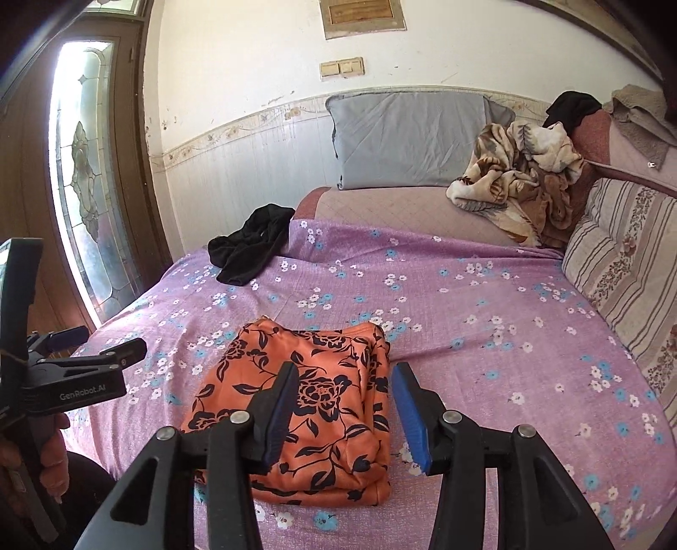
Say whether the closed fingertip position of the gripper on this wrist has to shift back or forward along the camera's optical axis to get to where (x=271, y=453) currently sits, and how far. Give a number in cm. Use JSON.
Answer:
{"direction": "back", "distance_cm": 6.1}

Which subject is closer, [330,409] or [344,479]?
[344,479]

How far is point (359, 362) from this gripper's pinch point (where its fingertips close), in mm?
172

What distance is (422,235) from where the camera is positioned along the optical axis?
651 millimetres

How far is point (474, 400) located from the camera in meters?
0.287

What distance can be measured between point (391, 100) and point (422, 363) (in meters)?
0.815

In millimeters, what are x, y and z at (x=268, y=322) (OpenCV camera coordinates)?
(-118, 38, 398)

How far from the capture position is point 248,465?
63 millimetres

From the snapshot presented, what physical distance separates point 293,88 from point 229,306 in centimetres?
87.4

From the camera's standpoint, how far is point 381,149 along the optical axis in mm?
732

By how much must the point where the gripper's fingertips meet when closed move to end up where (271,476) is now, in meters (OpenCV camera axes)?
(-0.064, 0.120, 0.054)

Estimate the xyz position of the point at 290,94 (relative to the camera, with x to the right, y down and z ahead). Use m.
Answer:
(-0.207, -0.810, 0.785)

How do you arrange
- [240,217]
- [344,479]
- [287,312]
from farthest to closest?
[240,217]
[287,312]
[344,479]

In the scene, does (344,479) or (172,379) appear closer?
(344,479)

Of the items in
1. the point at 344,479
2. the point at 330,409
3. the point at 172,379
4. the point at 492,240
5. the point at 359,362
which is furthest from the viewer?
the point at 492,240

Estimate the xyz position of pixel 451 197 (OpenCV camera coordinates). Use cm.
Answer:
(30.2, -28.1, 64.3)

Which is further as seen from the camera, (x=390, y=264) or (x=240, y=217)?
(x=240, y=217)

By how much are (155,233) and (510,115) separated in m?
1.659

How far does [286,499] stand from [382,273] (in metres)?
0.533

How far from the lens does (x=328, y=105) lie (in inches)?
29.07

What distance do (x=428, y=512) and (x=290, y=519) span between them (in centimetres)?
12.9

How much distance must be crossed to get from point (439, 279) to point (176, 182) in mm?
1325

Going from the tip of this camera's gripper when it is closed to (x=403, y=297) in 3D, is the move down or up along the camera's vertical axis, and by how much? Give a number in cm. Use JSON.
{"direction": "up", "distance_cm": 3.8}

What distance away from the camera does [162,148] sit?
0.970 meters

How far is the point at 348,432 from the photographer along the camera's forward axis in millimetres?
219

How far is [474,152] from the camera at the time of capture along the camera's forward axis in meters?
0.656

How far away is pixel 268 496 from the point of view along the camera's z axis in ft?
0.607
